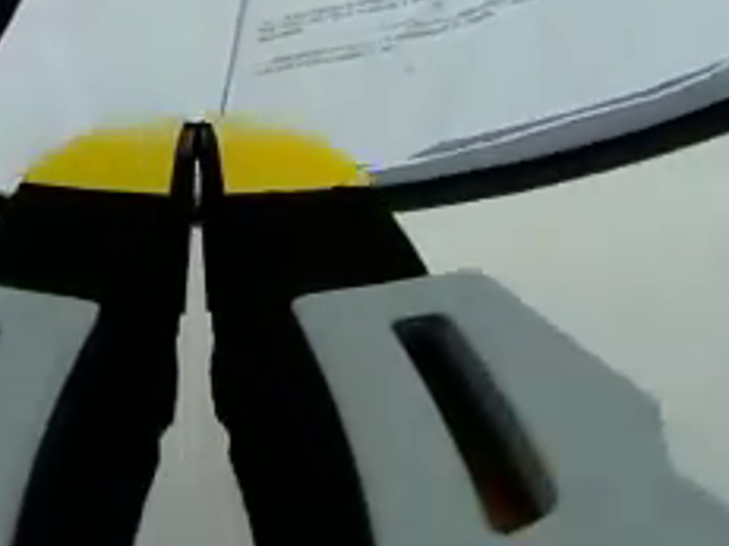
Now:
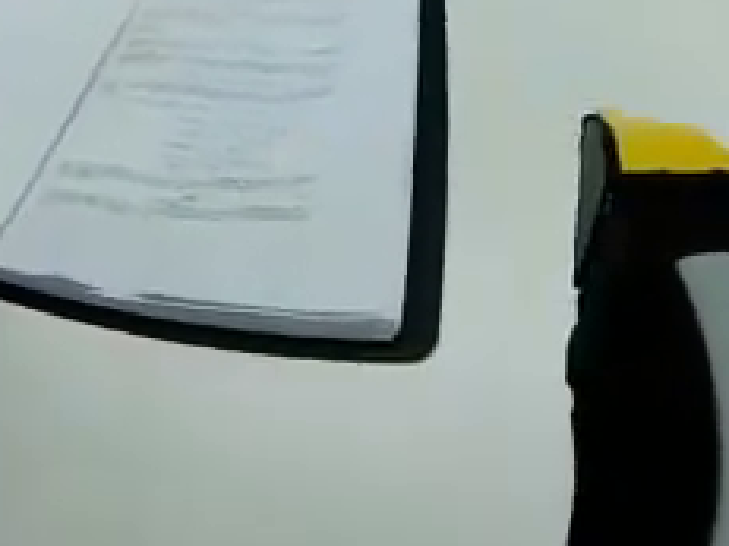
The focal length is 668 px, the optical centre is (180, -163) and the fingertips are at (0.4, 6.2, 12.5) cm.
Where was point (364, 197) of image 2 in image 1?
out of view
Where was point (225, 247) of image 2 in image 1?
[503, 49]
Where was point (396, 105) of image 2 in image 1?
out of view
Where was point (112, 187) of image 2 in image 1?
[330, 32]
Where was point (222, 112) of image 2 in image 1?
out of view
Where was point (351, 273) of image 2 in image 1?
[679, 16]
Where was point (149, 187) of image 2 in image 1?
[377, 14]
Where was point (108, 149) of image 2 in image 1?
out of view
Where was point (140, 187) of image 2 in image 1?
[365, 18]
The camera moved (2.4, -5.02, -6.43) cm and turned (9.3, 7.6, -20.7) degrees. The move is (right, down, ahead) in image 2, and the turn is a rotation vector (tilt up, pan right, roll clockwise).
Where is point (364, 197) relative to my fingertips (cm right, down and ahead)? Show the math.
Same point in image 1: out of view, so can't triangulate
Estimated depth ≈ 25.1 cm
Right of the camera ≈ 7.9 cm
Down from the camera ≈ 15.6 cm
Offset = (right, down, depth) − fingertips = (7.9, 15.6, 25.1) − (0.4, 6.2, 12.5) = (7.5, 9.4, 12.6) cm
Would the fingertips close on that exact spot? no
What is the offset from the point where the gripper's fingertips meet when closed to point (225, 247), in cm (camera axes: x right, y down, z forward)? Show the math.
Same point in image 1: (503, 49)
Lens distortion: too large to triangulate
Estimated depth ≈ 24.2 cm
Right of the camera ≈ 1.9 cm
Down from the camera ≈ 17.2 cm
Offset = (right, down, depth) − fingertips = (1.9, 17.2, 24.2) − (0.4, 6.2, 12.5) = (1.5, 11.0, 11.7) cm
Would the fingertips close on that exact spot? no
